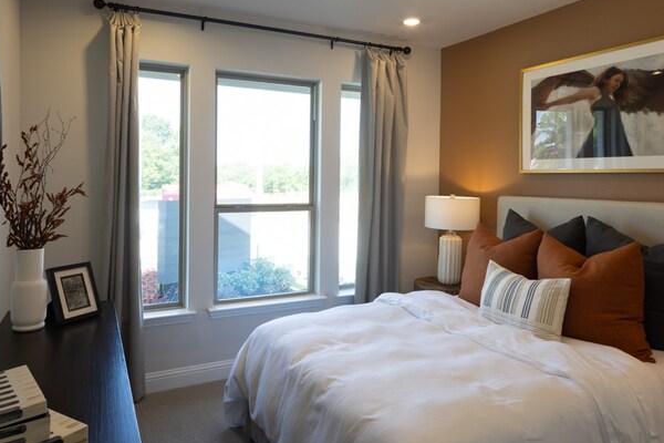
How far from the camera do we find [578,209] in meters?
3.02

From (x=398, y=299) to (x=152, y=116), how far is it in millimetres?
2111

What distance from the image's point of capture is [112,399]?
1.36 meters

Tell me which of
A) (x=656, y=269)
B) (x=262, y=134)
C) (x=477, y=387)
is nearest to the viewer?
(x=477, y=387)

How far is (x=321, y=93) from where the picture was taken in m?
3.75

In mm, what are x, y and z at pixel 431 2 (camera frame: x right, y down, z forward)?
(667, -1473, 3191)

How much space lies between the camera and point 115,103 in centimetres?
295

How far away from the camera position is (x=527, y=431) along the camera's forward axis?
1563mm

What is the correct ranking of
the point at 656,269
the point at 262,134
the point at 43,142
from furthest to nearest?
the point at 262,134
the point at 43,142
the point at 656,269

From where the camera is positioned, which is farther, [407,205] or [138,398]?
[407,205]

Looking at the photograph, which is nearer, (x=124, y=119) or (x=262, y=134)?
(x=124, y=119)

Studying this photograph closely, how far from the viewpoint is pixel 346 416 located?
1654 millimetres

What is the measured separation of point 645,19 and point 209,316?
3379mm

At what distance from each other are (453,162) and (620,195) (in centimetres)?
146

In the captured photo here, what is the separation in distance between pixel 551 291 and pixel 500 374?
72cm

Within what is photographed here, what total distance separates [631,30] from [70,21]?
343 cm

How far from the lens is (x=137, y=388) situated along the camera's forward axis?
10.1 feet

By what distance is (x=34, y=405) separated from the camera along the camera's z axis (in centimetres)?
96

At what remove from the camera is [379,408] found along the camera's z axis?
64.0 inches

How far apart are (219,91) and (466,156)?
6.84ft

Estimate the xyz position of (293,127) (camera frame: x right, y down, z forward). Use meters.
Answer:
(-0.31, -0.75, 3.80)

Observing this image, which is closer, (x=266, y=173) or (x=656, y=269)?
(x=656, y=269)

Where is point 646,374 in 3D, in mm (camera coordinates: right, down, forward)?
(1311, 639, 1967)
